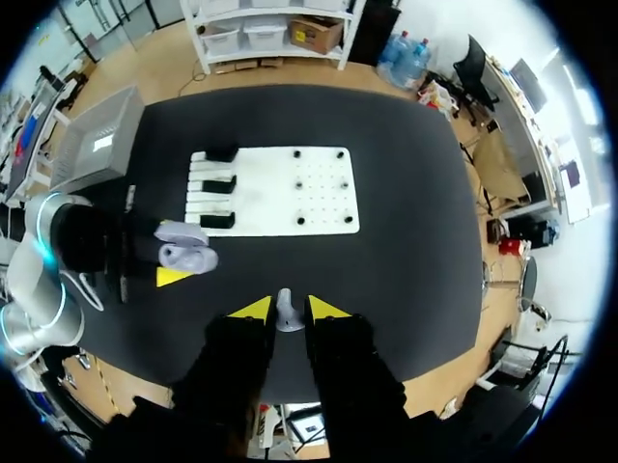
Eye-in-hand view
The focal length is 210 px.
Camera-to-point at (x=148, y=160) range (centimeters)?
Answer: 33.8 cm
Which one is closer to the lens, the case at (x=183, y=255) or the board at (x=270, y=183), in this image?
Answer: the case
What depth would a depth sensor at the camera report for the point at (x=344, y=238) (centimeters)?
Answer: 33.8 cm
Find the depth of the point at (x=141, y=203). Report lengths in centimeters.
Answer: 32.3 cm
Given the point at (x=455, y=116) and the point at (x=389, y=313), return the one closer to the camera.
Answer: the point at (x=389, y=313)
